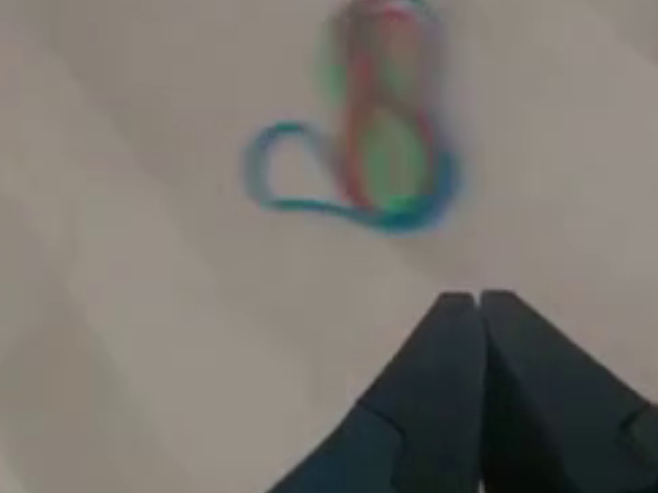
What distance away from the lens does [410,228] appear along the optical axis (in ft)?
0.868

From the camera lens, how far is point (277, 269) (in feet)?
0.917

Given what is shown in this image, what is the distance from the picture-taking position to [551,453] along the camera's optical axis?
70 mm

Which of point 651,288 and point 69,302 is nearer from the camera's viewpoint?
point 651,288

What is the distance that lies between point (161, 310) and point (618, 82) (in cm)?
16.1

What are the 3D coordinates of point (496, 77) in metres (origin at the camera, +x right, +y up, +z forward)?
(0.052, 0.053, 0.268)

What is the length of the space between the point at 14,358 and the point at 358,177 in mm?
136

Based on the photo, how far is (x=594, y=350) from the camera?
232mm

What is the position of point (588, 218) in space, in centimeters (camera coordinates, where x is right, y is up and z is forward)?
(7.3, 0.8, 24.3)

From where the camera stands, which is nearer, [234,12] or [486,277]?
[486,277]

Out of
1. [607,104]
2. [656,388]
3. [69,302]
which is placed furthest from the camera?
[69,302]

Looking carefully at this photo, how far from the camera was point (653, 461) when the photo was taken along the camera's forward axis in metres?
0.064

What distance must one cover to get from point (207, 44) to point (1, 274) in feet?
0.366

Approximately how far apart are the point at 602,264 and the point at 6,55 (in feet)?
0.832

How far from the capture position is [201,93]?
1.029 ft

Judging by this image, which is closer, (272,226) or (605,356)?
(605,356)

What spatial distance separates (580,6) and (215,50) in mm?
130

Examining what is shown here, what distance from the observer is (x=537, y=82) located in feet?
0.859

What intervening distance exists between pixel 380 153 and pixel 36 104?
5.87 inches

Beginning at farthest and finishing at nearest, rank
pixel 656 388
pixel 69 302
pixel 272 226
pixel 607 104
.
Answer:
pixel 69 302 > pixel 272 226 > pixel 607 104 > pixel 656 388

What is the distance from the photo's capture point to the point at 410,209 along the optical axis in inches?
10.47

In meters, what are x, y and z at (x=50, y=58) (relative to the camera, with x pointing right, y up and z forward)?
(-0.110, 0.075, 0.351)

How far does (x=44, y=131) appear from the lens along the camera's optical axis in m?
0.339
